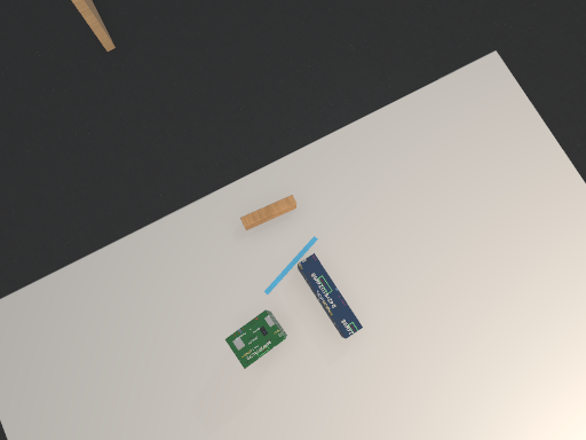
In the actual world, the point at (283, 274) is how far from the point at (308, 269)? approximately 3.9 inches
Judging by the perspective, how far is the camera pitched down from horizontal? approximately 78°
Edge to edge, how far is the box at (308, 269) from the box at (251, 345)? approximately 3.8 inches
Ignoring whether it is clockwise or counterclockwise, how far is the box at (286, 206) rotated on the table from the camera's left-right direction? approximately 25°
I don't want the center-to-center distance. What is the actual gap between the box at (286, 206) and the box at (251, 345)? approximately 7.5 inches
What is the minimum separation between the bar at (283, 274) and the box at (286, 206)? approximately 3.0 inches
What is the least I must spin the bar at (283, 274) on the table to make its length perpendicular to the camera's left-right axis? approximately 43°
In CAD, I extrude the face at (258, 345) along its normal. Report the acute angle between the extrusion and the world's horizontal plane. approximately 90°
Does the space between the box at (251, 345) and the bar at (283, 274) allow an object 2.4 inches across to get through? no
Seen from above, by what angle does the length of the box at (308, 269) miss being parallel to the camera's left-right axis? approximately 57°
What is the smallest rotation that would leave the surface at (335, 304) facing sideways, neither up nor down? approximately 90°
